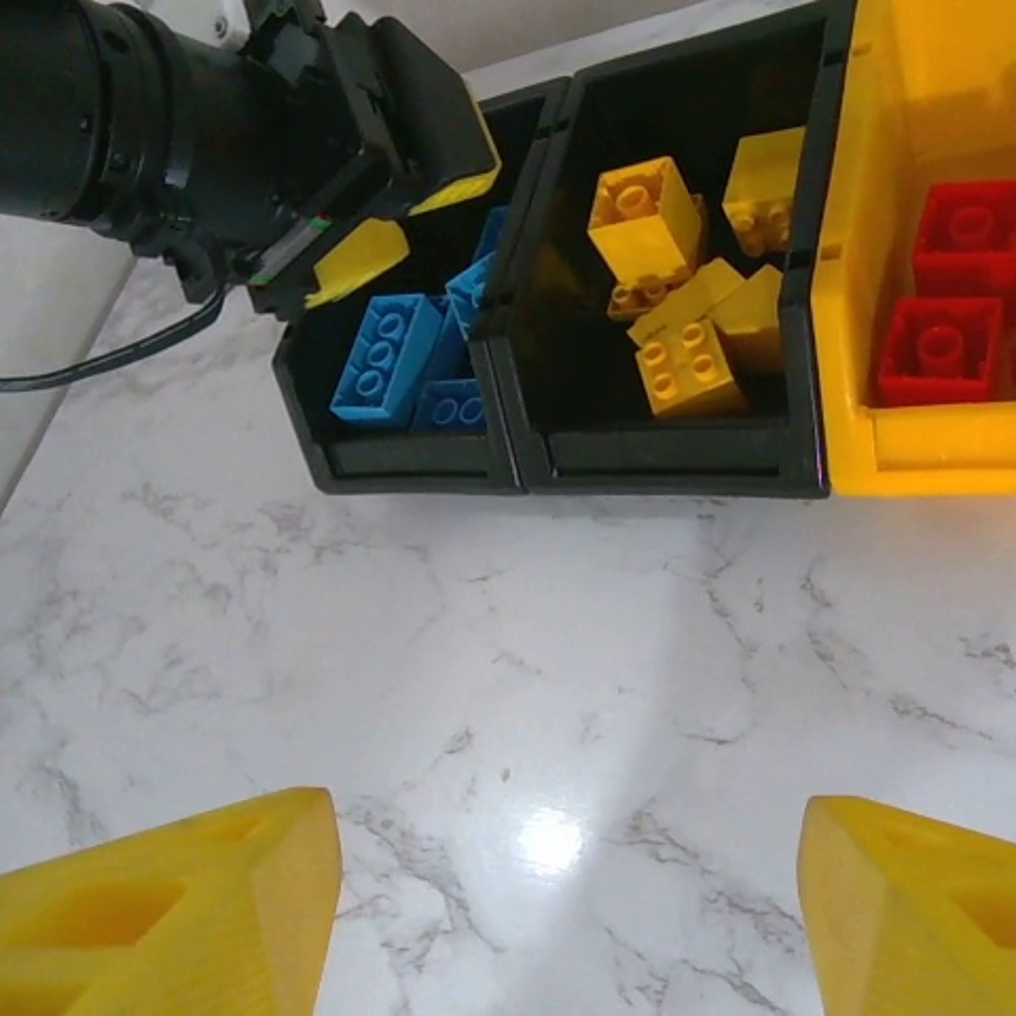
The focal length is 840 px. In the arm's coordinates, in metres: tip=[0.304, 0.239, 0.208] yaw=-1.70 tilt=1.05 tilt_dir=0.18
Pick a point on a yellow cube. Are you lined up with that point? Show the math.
Yellow cube: pixel (642, 221)
Going straight down, the gripper lands at: (884, 946)
Offset right in the image ≈ -0.032 m
Offset up in the image ≈ 0.249 m
Image right, in the arm's axes = (cos(yaw), sin(yaw)) = (cos(-1.70), sin(-1.70)) = (-0.129, -0.992)
Image up, in the arm's axes = (-sin(yaw), cos(yaw)) = (0.992, -0.129)
Move = offset right × image right + offset up × image up = -0.032 × (-0.129, -0.992) + 0.249 × (0.992, -0.129) = (0.251, 0.000) m
Target = tip + move = (0.304, 0.239) + (0.251, 0.000) = (0.555, 0.239) m
Distance to move = √(0.251² + 0.000²) = 0.251 m
Lined up (within 0.02 m)? 0.251 ≥ 0.02, so no
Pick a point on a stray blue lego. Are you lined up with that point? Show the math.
Stray blue lego: pixel (398, 333)
Going straight down, the gripper lands at: (884, 946)
Offset right in the image ≈ -0.164 m
Offset up in the image ≈ 0.260 m
Image right, in the arm's axes = (cos(yaw), sin(yaw)) = (cos(-1.70), sin(-1.70)) = (-0.129, -0.992)
Image up, in the arm's axes = (-sin(yaw), cos(yaw)) = (0.992, -0.129)
Move = offset right × image right + offset up × image up = -0.164 × (-0.129, -0.992) + 0.260 × (0.992, -0.129) = (0.279, 0.129) m
Target = tip + move = (0.304, 0.239) + (0.279, 0.129) = (0.583, 0.368) m
Distance to move = √(0.279² + 0.129²) = 0.307 m
Lined up (within 0.02 m)? 0.307 ≥ 0.02, so no
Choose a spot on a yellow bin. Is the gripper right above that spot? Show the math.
Yellow bin: pixel (953, 79)
Going straight down, the gripper lands at: (884, 946)
Offset right in the image ≈ 0.086 m
Offset up in the image ≈ 0.279 m
Image right, in the arm's axes = (cos(yaw), sin(yaw)) = (cos(-1.70), sin(-1.70)) = (-0.129, -0.992)
Image up, in the arm's axes = (-sin(yaw), cos(yaw)) = (0.992, -0.129)
Move = offset right × image right + offset up × image up = 0.086 × (-0.129, -0.992) + 0.279 × (0.992, -0.129) = (0.266, -0.121) m
Target = tip + move = (0.304, 0.239) + (0.266, -0.121) = (0.570, 0.118) m
Distance to move = √(0.266² + (-0.121)²) = 0.292 m
Lined up (within 0.02 m)? 0.292 ≥ 0.02, so no
